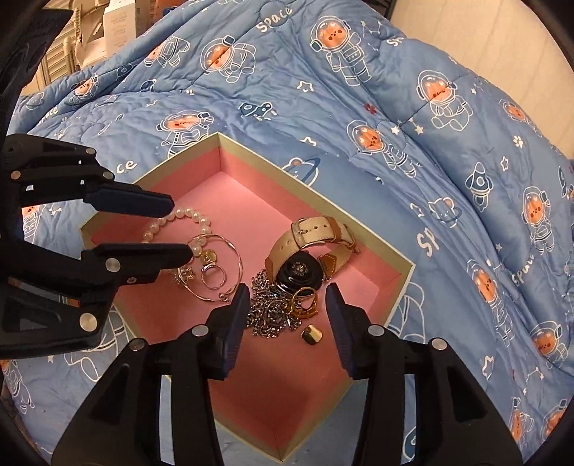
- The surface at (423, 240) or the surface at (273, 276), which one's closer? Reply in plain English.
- the surface at (273, 276)
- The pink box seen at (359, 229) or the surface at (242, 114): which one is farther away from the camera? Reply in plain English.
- The surface at (242, 114) is the farther one.
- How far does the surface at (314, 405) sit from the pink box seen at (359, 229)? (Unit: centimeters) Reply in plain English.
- About 11.9 centimetres, straight-line.
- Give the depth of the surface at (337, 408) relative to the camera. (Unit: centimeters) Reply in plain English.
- Depth: 11.4 centimetres.
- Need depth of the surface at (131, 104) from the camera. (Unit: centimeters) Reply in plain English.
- Estimated at 27.5 centimetres.
